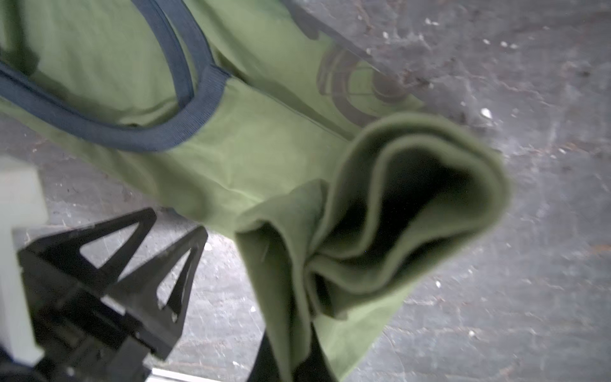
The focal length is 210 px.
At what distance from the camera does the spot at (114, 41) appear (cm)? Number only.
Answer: 17.7
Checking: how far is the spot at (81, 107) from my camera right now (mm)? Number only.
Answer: 195
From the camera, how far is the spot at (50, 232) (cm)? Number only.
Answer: 23.8
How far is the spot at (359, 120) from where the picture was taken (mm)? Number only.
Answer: 185
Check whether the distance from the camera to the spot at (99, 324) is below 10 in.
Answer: yes
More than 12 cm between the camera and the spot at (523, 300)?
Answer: yes
